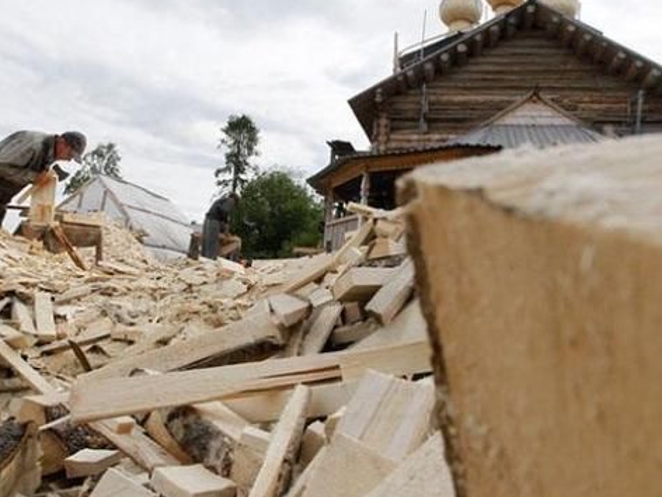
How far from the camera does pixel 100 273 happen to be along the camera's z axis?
9.13 meters

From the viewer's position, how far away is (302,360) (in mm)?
2845

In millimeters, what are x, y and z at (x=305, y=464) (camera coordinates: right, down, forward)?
(-87, 725, 2303)

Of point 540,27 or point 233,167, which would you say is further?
point 233,167

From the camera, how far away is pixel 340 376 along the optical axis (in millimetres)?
2756

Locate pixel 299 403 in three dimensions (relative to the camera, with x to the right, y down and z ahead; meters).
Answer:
(-0.11, 0.56, 2.48)

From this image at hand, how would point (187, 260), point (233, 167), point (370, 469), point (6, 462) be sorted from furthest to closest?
point (233, 167)
point (187, 260)
point (6, 462)
point (370, 469)

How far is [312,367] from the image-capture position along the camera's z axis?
2.79 meters

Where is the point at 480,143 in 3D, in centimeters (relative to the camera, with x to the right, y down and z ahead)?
(311, -217, 1400)

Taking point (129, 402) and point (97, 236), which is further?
point (97, 236)

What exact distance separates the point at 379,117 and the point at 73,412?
16.1 metres

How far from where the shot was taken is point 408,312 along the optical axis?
3038 millimetres

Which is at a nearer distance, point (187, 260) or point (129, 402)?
point (129, 402)

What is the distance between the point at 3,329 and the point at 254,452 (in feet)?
10.1

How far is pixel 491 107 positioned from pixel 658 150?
58.7ft

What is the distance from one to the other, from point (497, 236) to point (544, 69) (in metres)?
18.7

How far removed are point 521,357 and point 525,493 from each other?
0.63 feet

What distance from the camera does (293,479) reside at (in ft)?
7.22

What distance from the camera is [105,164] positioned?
53917 millimetres

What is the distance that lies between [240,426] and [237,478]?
0.98 feet

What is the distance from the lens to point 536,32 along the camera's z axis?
18028 mm

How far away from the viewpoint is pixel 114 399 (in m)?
2.68

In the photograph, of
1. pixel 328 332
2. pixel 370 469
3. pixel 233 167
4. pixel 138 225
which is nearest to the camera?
pixel 370 469
